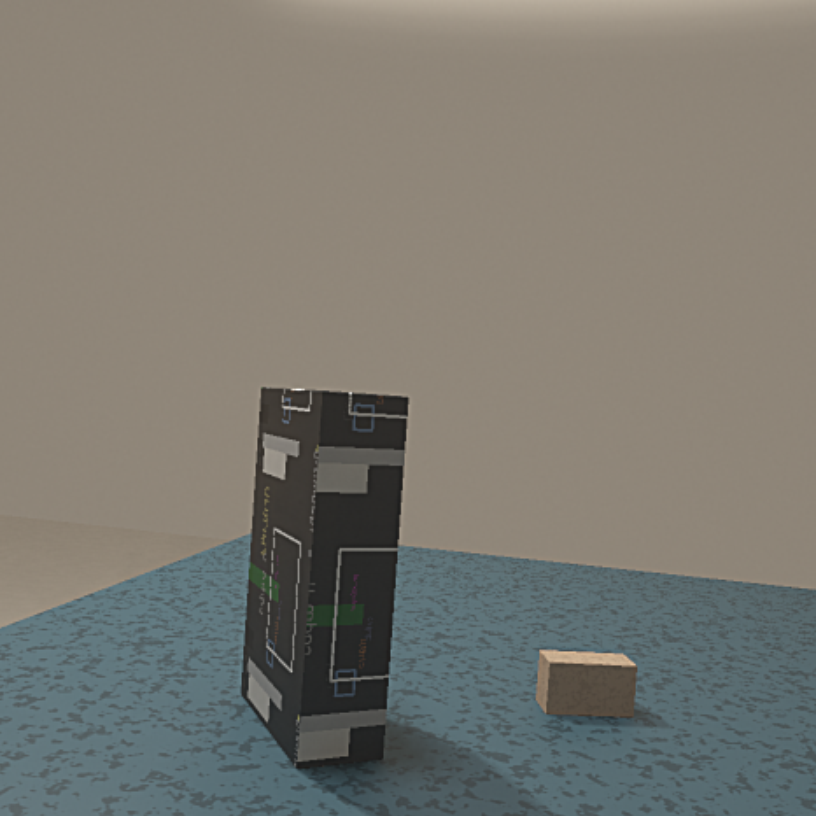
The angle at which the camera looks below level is 0 degrees.
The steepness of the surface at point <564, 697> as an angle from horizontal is 90 degrees.
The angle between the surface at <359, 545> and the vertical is 0 degrees.
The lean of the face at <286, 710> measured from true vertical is 0 degrees.
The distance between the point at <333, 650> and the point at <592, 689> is 251 mm.
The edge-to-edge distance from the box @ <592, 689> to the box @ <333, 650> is 165 mm.
